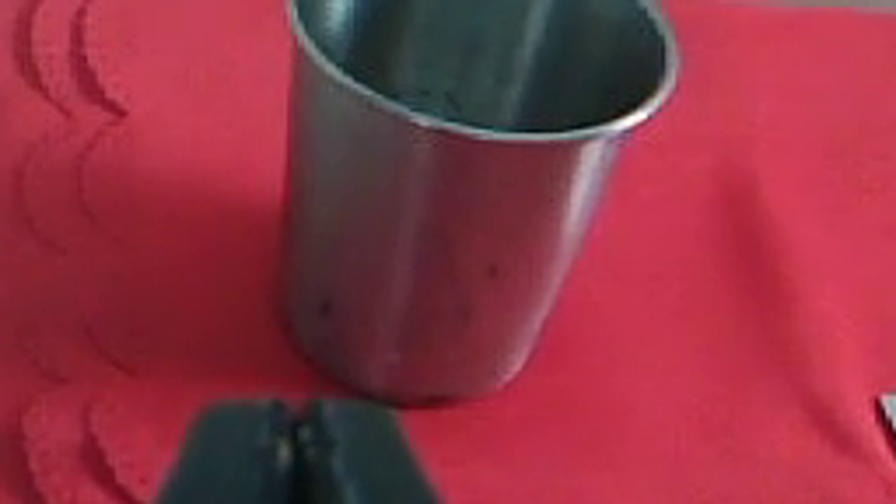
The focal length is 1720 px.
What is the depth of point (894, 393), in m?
0.375
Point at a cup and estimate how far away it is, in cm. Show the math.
Pixel: (481, 68)
Edge pixels: (287, 156), (613, 164)
Size in pixels = √((613 - 287)² + (164 - 156)²) = 326 px
True size ≈ 6.2 cm
Distance = focal length × true size / size in pixels = 1720 × 6.2 / 326 = 32.7 cm
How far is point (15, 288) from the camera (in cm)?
36.3
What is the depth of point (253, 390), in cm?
34.9
